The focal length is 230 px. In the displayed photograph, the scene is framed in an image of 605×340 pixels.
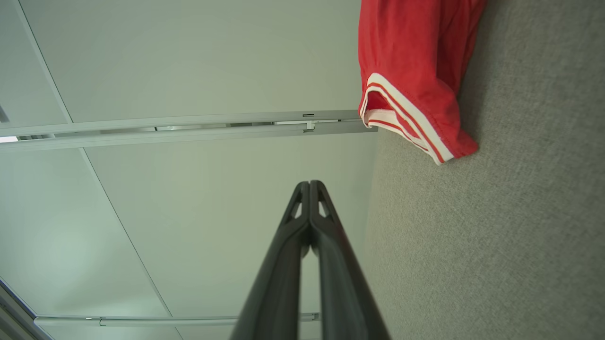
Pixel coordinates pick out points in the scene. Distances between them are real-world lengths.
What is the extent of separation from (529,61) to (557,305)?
0.444 feet

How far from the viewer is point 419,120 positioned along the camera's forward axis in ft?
0.570

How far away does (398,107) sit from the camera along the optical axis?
18.4 cm

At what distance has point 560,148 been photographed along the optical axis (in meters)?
0.113

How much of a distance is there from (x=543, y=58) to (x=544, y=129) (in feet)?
0.126

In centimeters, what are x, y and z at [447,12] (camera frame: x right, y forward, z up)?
(9.3, 14.5, 9.9)

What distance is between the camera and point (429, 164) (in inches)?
8.71

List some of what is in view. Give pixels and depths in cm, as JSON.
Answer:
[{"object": "jersey", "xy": [415, 62], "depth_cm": 15.9}]

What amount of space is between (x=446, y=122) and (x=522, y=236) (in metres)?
0.084

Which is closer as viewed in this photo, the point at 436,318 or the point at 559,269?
the point at 559,269

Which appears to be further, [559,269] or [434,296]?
[434,296]

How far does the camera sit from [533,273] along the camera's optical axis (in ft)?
0.419

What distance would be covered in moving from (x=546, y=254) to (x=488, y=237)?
0.037m

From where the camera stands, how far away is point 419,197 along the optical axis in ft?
0.788

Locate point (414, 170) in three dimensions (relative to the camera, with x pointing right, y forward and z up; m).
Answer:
(0.120, 0.248, -0.003)

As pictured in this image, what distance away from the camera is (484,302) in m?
0.162

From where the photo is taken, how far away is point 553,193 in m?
0.117
